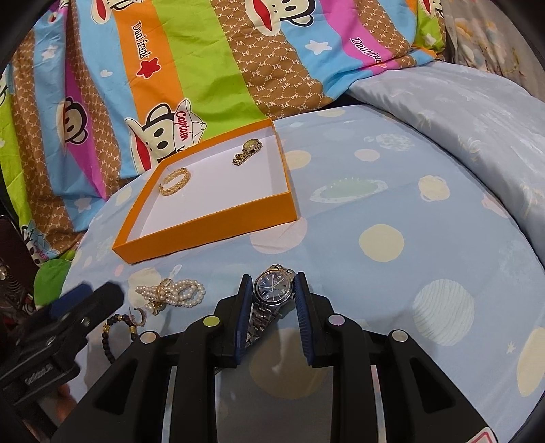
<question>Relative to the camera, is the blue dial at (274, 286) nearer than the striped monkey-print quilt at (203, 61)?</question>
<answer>Yes</answer>
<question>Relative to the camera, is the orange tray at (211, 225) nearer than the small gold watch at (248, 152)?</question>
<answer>Yes</answer>
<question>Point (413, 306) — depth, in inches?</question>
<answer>4.2in</answer>
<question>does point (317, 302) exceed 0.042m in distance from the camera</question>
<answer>Yes</answer>
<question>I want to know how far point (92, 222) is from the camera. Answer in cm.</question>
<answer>35.9cm</answer>
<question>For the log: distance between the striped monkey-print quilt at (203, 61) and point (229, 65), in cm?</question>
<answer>7.2cm</answer>
